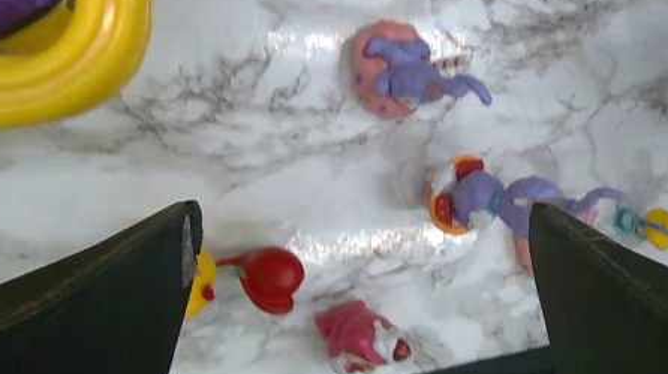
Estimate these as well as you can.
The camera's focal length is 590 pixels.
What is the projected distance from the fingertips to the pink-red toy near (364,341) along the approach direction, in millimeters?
49 millimeters from the fingertips.
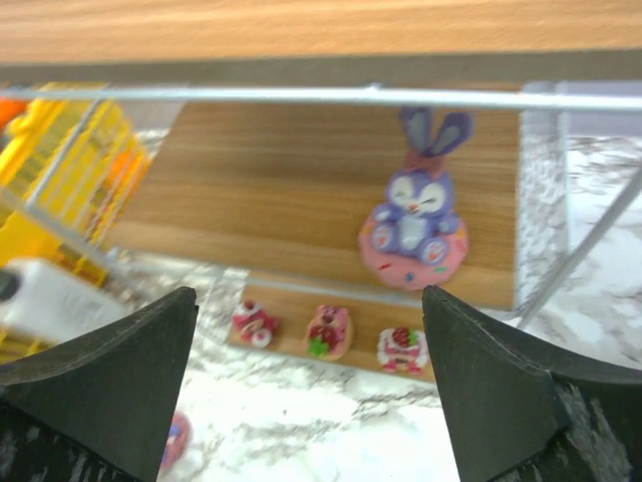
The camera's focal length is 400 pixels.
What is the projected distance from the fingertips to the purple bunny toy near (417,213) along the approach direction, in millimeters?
70 millimeters from the fingertips.
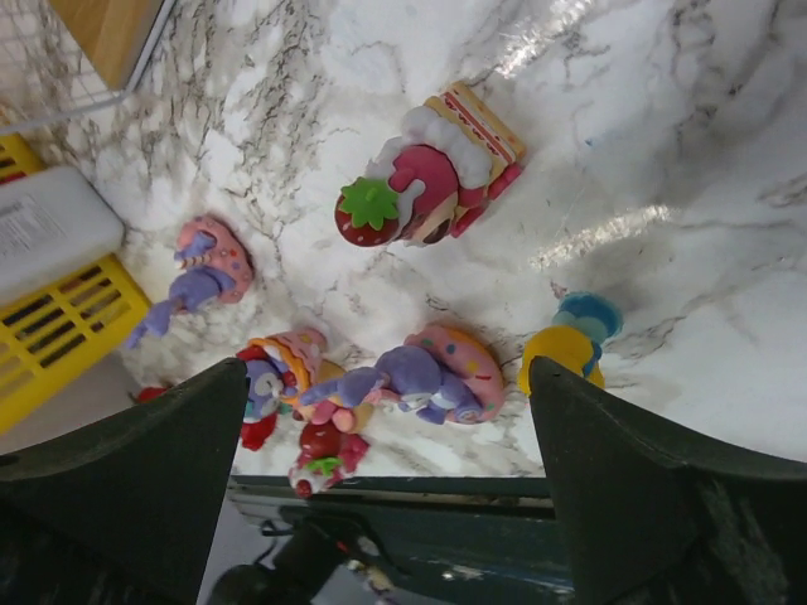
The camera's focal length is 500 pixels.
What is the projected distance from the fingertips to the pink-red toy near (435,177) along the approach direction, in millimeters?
56 millimeters from the fingertips.
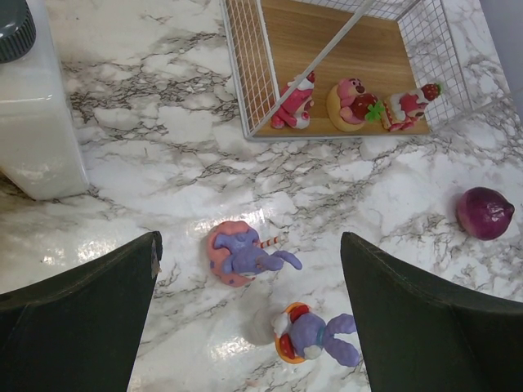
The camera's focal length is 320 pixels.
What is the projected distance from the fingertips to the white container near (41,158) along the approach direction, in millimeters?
58 millimeters from the fingertips.
